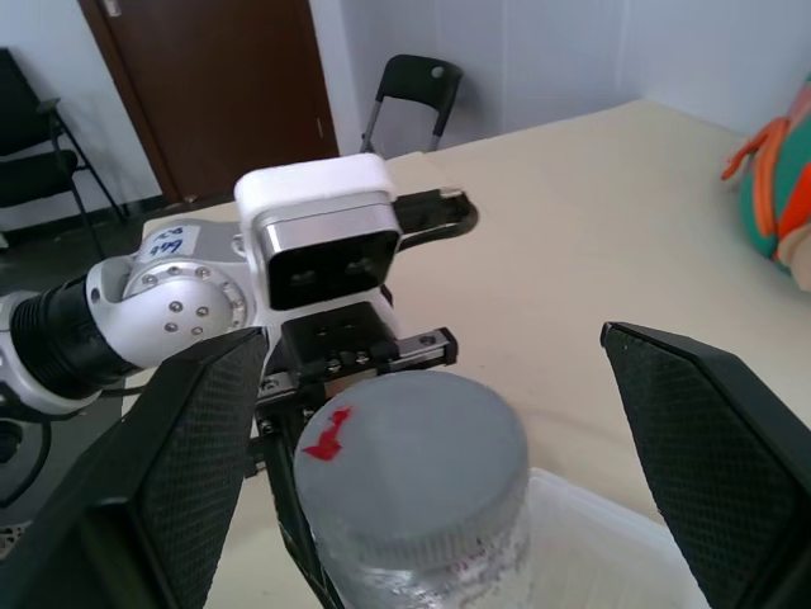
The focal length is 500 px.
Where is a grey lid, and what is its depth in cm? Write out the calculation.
Pixel: (423, 481)
Edges: (294, 470), (527, 470)
Apparent size = 527 - 294 = 233 px
Real size: about 4.9 cm
Depth = focal length * real size / apparent size = 500 * 4.9 / 233 = 10.5 cm
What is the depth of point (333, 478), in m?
0.10
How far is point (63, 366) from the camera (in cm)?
24.2
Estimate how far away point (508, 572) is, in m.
0.11
